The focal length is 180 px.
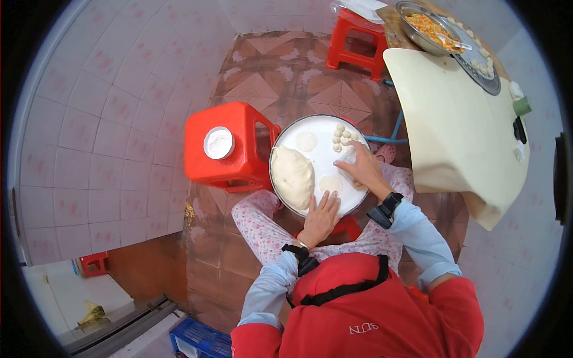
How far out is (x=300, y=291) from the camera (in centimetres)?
41.9

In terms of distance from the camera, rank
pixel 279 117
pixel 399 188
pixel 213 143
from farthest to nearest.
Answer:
pixel 279 117
pixel 213 143
pixel 399 188

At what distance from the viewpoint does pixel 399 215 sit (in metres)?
0.36

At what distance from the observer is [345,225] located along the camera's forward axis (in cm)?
88.9

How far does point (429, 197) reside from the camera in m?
1.00

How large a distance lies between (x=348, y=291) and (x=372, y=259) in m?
0.13

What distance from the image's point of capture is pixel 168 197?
38.13 inches

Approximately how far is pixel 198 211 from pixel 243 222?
0.76 metres

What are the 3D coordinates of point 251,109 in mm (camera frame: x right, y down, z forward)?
(-153, -283, 699)

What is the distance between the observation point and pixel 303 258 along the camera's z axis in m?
0.43

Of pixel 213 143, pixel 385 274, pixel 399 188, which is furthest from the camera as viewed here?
pixel 213 143

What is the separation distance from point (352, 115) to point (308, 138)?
644 millimetres

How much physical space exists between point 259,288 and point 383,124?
3.746 ft

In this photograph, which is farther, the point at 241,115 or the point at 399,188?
the point at 241,115

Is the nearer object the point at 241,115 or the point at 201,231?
the point at 241,115

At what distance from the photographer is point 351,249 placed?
0.52 m

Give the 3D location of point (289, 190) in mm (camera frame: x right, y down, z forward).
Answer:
(3, 34, 543)

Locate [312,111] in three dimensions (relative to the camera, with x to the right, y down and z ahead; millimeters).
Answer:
(146, -428, 1096)

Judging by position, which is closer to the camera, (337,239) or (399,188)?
(399,188)

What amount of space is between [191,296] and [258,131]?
1.43 m

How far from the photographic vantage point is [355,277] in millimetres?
355

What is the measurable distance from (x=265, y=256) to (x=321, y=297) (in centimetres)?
24.1

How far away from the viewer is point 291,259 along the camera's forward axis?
419 mm
